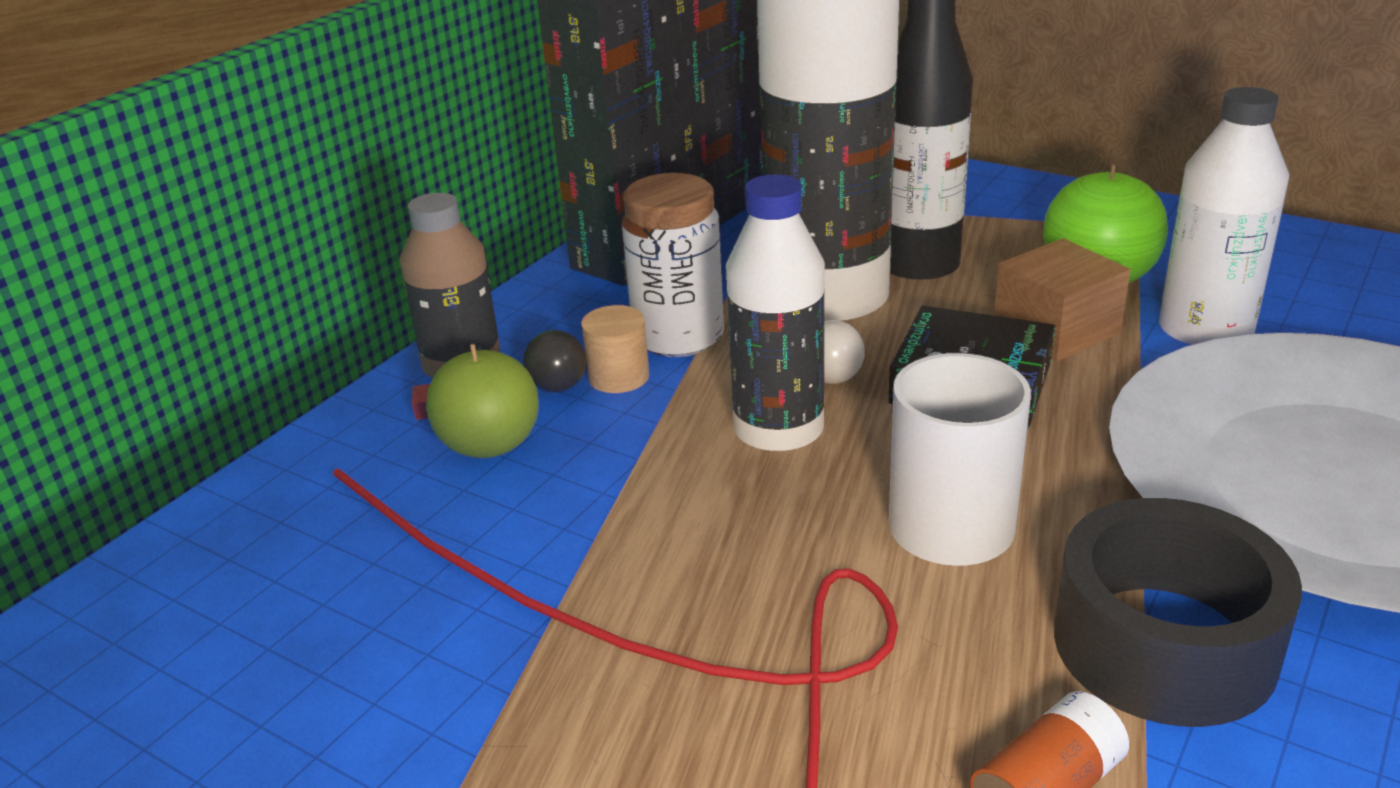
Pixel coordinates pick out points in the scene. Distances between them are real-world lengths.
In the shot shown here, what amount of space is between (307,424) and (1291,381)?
602 mm

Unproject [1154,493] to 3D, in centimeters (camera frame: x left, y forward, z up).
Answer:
(-23.7, 64.6, -5.2)

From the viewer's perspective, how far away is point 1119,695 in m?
0.55

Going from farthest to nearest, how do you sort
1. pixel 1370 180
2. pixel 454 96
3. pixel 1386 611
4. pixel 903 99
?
pixel 454 96 → pixel 1370 180 → pixel 903 99 → pixel 1386 611

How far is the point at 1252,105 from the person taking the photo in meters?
0.72

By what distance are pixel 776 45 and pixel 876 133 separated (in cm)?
8.5

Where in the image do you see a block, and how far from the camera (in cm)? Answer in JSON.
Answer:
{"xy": [1064, 294], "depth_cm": 76.7}

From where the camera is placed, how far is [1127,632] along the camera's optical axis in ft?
1.73

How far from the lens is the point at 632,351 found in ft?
2.55

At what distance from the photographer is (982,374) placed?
640 mm

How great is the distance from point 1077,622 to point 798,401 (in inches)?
8.51

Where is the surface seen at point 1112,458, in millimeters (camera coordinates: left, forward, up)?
(-234, 702, -37)

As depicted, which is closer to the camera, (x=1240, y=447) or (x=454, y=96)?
(x=1240, y=447)

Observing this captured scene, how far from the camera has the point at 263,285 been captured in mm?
1031

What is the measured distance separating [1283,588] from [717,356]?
1.264 feet

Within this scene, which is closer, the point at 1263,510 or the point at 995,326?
the point at 1263,510

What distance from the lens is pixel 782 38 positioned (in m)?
0.75

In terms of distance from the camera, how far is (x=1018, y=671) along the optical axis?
0.57 metres
